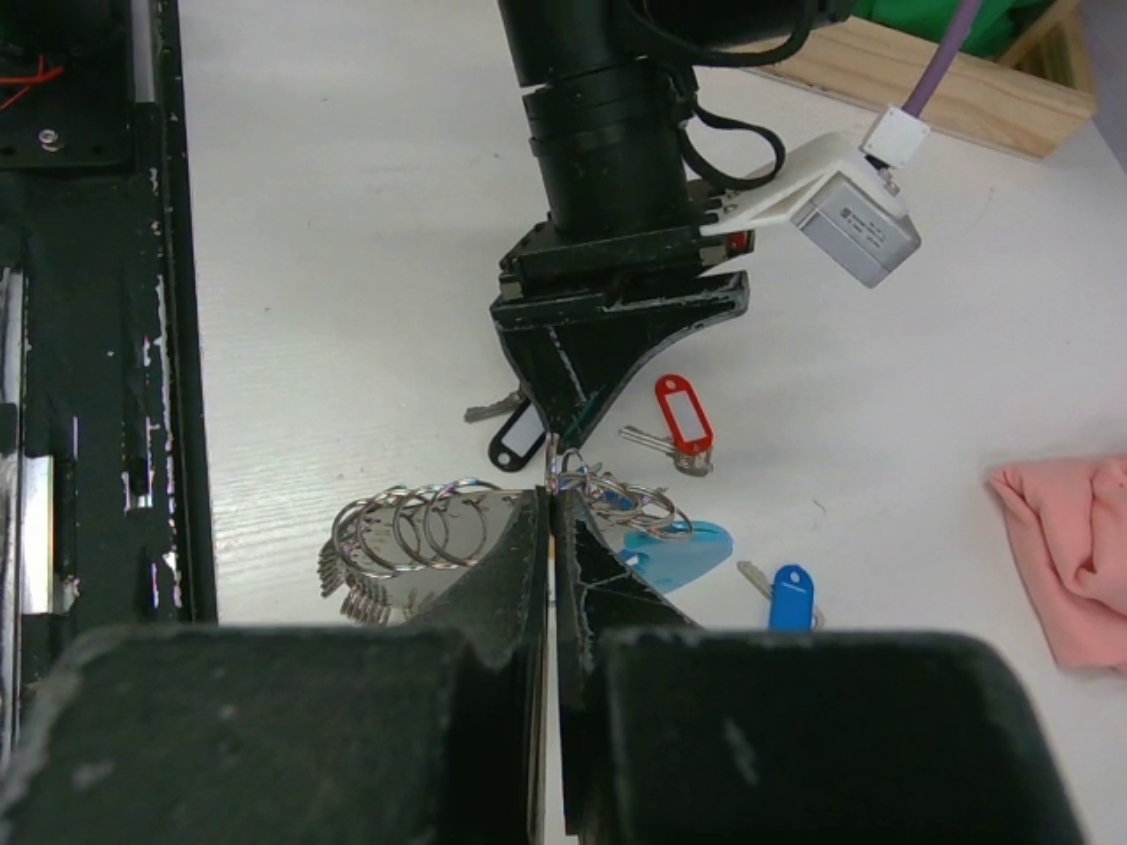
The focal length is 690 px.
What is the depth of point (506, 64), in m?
0.453
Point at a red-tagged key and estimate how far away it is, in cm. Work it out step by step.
Pixel: (682, 412)
Edge pixels: (669, 375), (699, 452)
Apparent size = √((699 − 669)² + (452 − 375)²) = 83 px
Actual size ≈ 4.8 cm
Distance = focal length × actual size / apparent size = 690 × 4.8 / 83 = 39.9 cm
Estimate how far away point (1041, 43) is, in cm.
53.6
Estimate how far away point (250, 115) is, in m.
0.396
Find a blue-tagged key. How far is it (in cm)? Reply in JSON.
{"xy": [793, 590], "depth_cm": 34.8}
